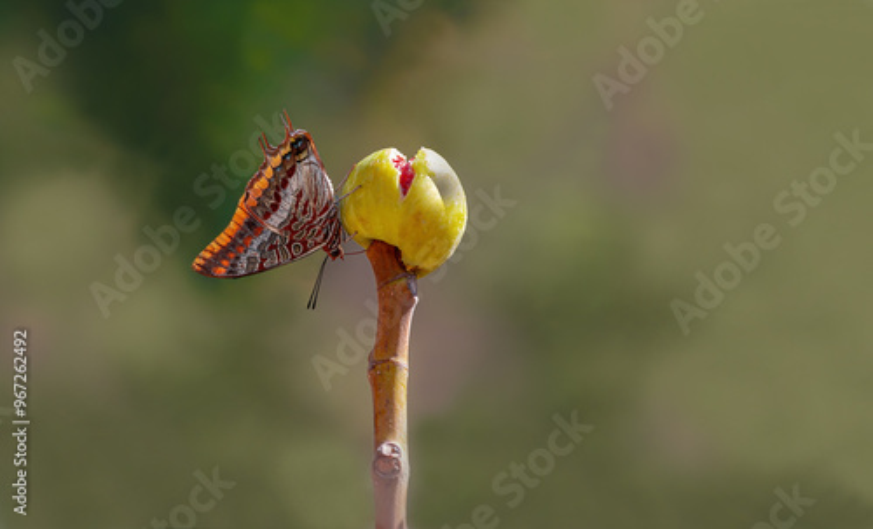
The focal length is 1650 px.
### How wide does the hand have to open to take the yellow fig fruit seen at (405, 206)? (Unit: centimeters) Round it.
4cm

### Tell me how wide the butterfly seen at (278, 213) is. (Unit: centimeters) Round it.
4cm

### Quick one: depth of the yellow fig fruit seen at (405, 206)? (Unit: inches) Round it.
19in

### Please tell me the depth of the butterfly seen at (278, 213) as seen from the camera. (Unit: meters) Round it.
0.47m

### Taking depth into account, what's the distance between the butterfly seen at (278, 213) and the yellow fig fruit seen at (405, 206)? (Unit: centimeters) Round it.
4cm

